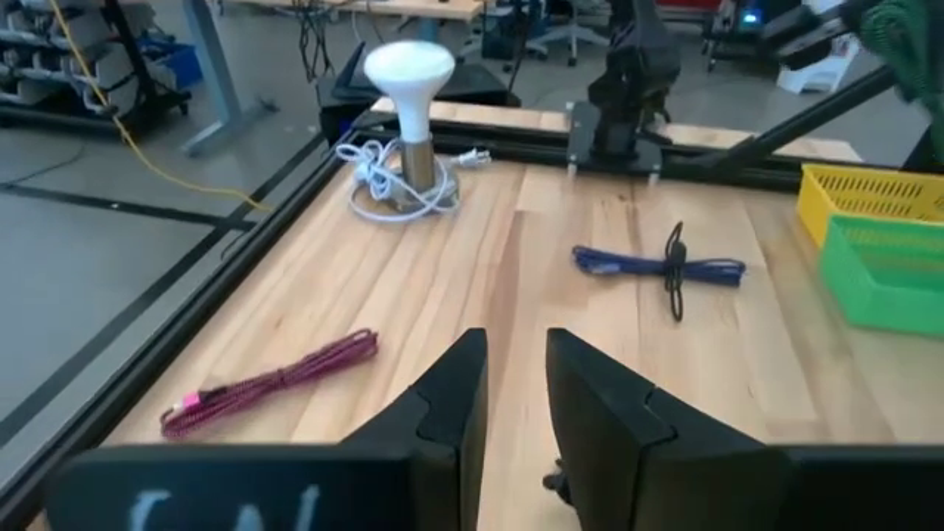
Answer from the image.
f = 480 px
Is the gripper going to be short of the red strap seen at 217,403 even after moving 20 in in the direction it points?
no
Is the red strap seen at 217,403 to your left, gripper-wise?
yes
